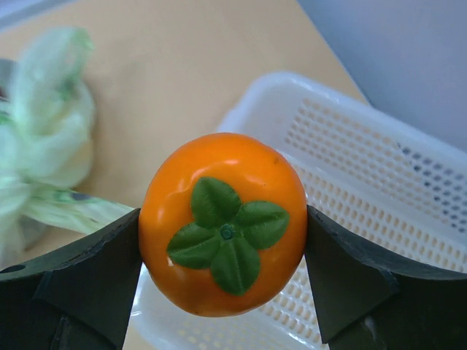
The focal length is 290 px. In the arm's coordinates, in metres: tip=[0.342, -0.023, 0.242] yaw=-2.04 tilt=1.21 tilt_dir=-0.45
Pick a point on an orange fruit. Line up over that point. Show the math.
Orange fruit: at (222, 216)
Going straight down, the gripper lands at: (224, 214)
Offset right in the picture ≈ 0.002 m
Offset up in the picture ≈ -0.009 m
Picture right, in the arm's axes = (cos(yaw), sin(yaw)) = (cos(-2.04), sin(-2.04)) = (-0.452, -0.892)
Picture up, in the arm's axes = (-sin(yaw), cos(yaw)) = (0.892, -0.452)
Move = offset right * picture right + offset up * picture up = 0.002 * (-0.452, -0.892) + (-0.009) * (0.892, -0.452) = (-0.009, 0.002) m
Goal = tip + move = (0.342, -0.023) + (-0.009, 0.002) = (0.333, -0.021) m
Length of the move = sqrt((-0.009)^2 + 0.002^2) = 0.009 m
Lined up before the move (within 0.02 m)? 0.009 < 0.02, so yes
